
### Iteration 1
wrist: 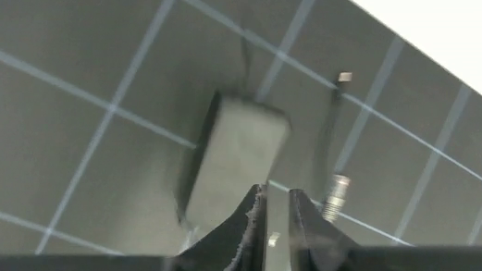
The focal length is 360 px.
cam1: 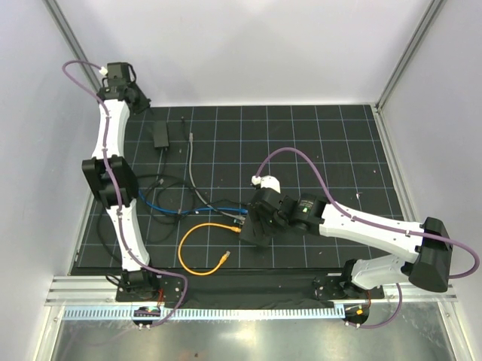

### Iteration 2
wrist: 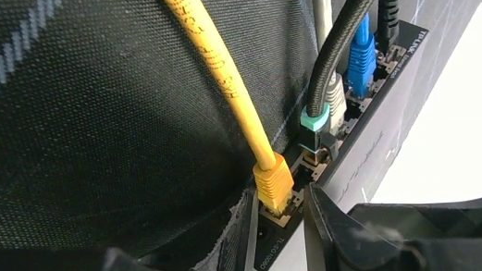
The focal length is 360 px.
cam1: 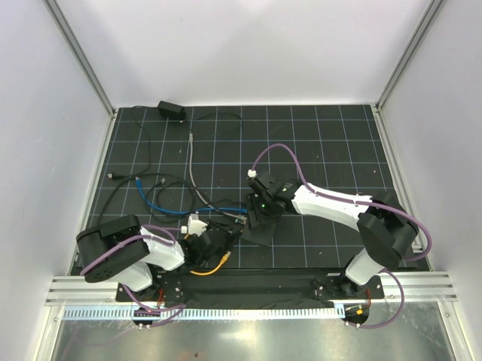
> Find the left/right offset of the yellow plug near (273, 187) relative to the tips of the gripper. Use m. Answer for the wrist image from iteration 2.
Left by 0.001 m.
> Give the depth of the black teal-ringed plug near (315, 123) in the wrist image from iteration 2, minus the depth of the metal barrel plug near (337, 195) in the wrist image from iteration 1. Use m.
-0.229 m.
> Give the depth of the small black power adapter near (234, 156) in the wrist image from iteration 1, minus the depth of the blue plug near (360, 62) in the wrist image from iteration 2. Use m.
0.173 m.
